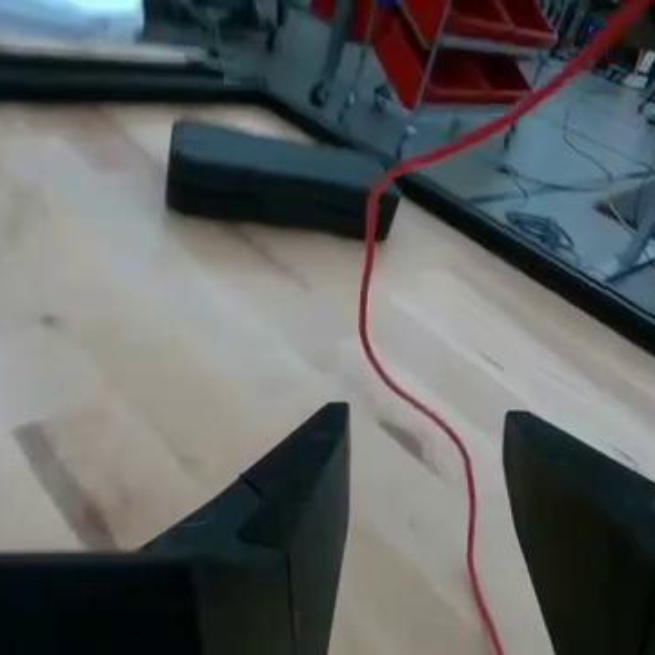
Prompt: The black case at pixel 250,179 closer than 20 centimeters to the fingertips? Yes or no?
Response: No

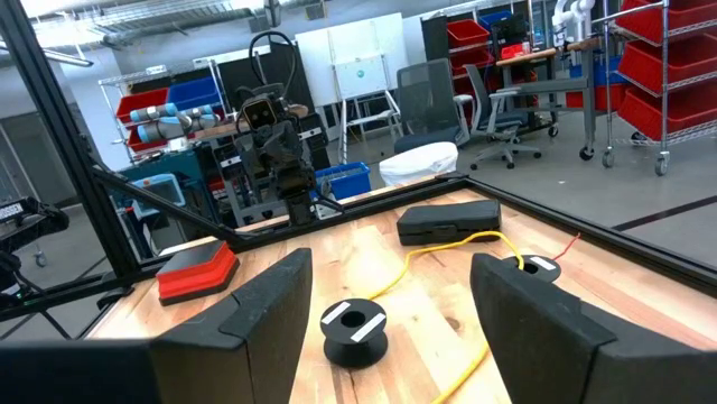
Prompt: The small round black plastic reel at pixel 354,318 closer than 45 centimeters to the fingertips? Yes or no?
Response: Yes

